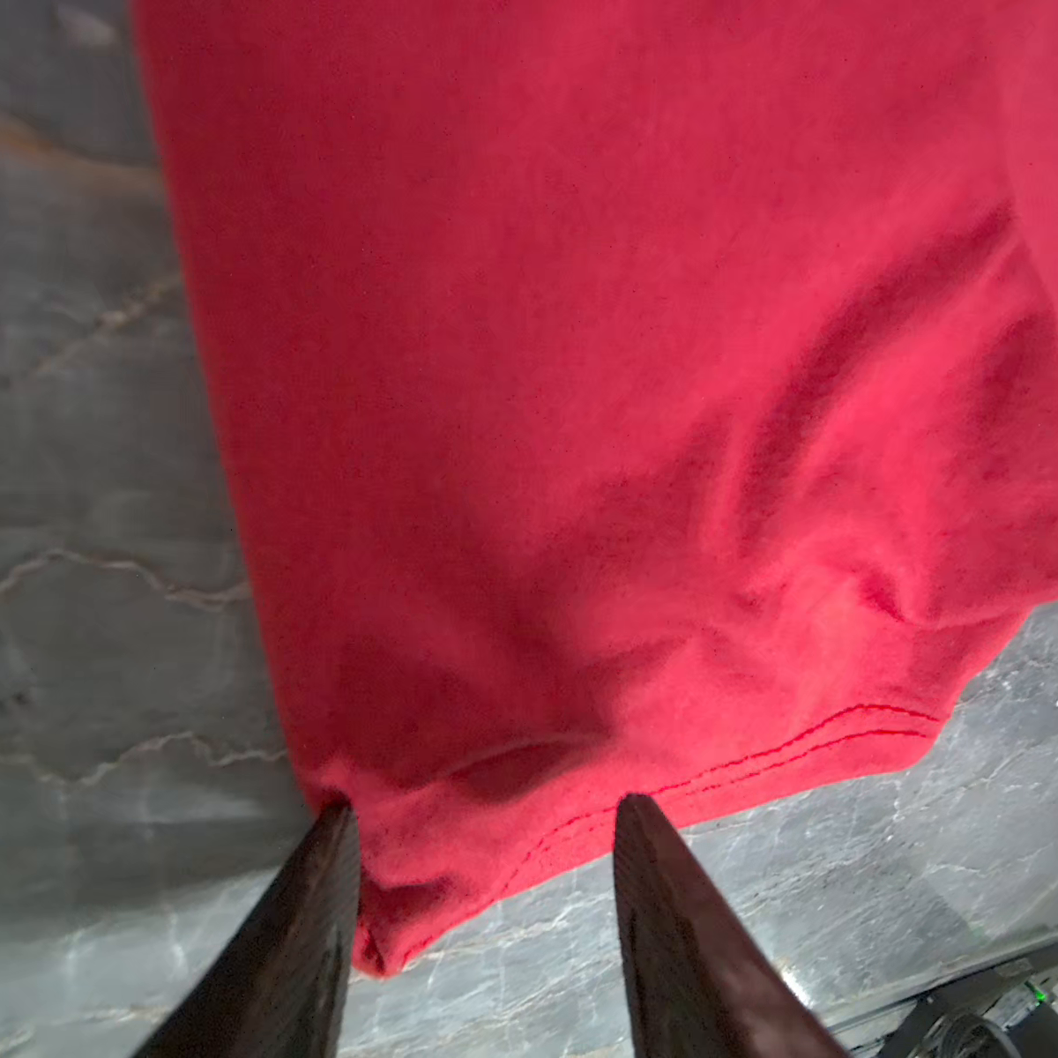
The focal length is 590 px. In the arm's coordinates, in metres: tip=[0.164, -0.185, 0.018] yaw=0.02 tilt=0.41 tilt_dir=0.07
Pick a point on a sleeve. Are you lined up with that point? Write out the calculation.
Sleeve: pixel (556, 548)
Where the gripper would land: (473, 827)
Error right in the image ≈ 0.014 m
Error up in the image ≈ 0.045 m
Image right, in the arm's axes = (cos(yaw), sin(yaw)) = (cos(0.02), sin(0.02)) = (1.000, 0.020)
Image up, in the arm's axes = (-sin(yaw), cos(yaw)) = (-0.020, 1.000)
Move = error right × image right + error up × image up = 0.014 × (1.000, 0.020) + 0.045 × (-0.020, 1.000) = (0.013, 0.045) m
Goal = tip + move = (0.164, -0.185) + (0.013, 0.045) = (0.177, -0.140) m
Distance to move = √(0.013² + 0.045²) = 0.047 m
Lined up (within 0.02 m)? 0.047 ≥ 0.02, so no
